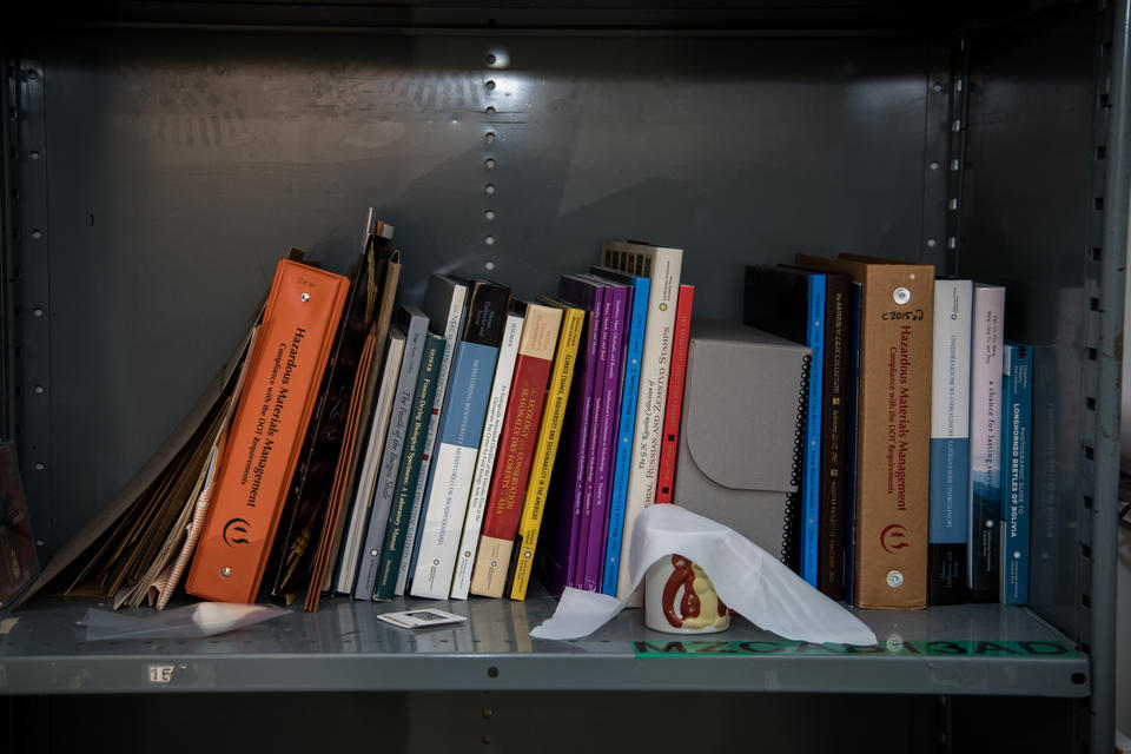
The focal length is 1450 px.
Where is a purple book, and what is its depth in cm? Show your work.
Position in the image: (580, 421)
Opposite edges: (573, 586), (587, 282)
Apparent size = sqrt((587 - 573)^2 + (586 - 282)^2) = 304 px
Real size ≈ 24.9 cm
Distance = focal length * real size / apparent size = 1450 * 24.9 / 304 = 118.8 cm
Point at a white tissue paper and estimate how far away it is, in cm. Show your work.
Position in the image: (728, 579)
Opposite edges: (568, 588), (874, 635)
Apparent size = sqrt((874 - 568)^2 + (635 - 588)^2) = 310 px
Real size ≈ 24.1 cm
Distance = focal length * real size / apparent size = 1450 * 24.1 / 310 = 112.7 cm
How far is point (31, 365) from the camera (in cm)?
135.2
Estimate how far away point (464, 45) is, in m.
1.350
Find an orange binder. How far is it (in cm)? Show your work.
Position in the image: (268, 431)
Opposite edges: (218, 599), (315, 269)
Apparent size = sqrt((315 - 218)^2 + (599 - 269)^2) = 344 px
Real size ≈ 27.3 cm
Distance = focal length * real size / apparent size = 1450 * 27.3 / 344 = 115.1 cm
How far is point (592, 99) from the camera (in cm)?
136.1
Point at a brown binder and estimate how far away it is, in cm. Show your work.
Position in the image: (892, 428)
Opposite edges: (888, 262), (895, 608)
Apparent size = sqrt((895 - 888)^2 + (608 - 262)^2) = 346 px
Real size ≈ 28.0 cm
Distance = focal length * real size / apparent size = 1450 * 28.0 / 346 = 117.3 cm
